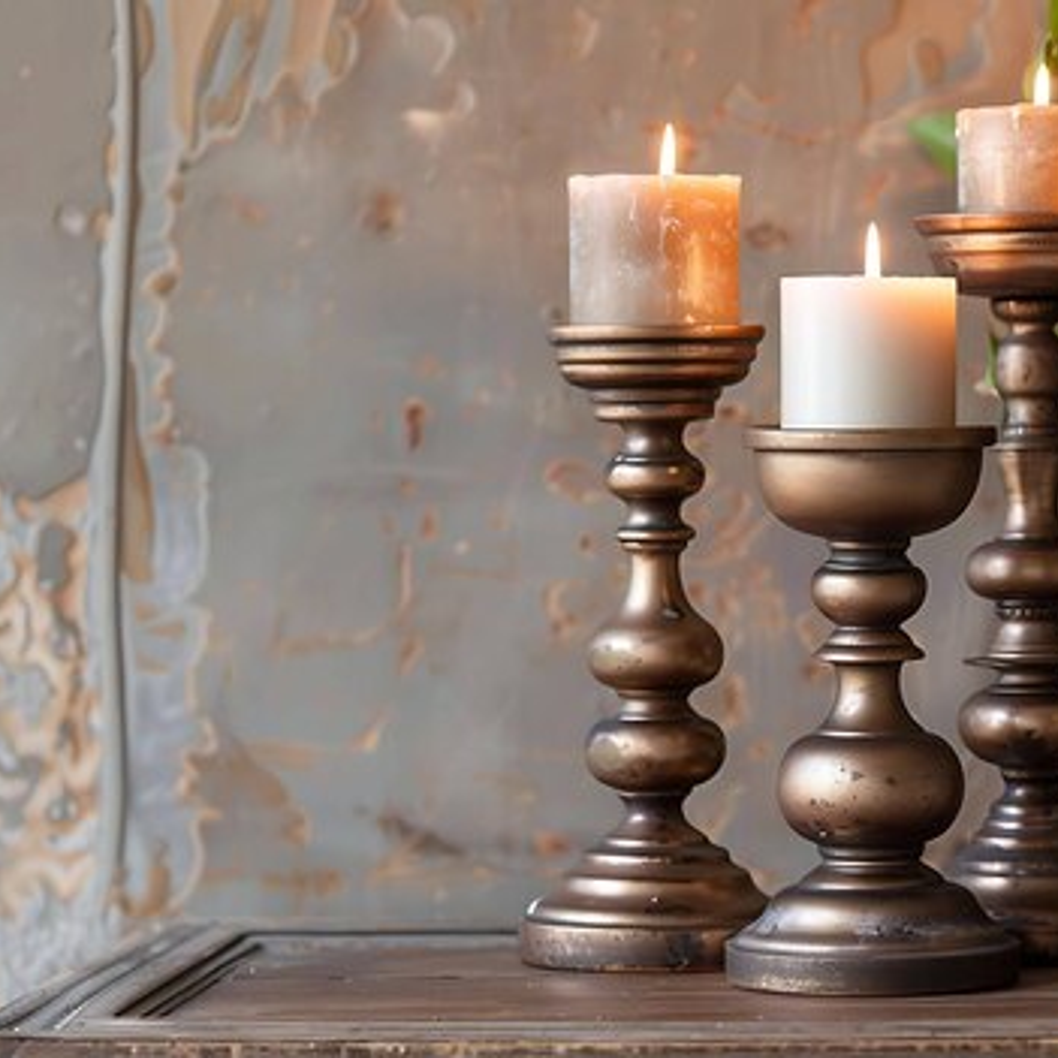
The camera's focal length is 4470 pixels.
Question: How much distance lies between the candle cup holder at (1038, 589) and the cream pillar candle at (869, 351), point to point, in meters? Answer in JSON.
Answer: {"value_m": 0.18}

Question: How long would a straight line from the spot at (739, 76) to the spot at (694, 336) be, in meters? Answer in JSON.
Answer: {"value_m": 0.29}

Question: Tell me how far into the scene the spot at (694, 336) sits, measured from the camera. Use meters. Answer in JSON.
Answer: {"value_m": 1.94}

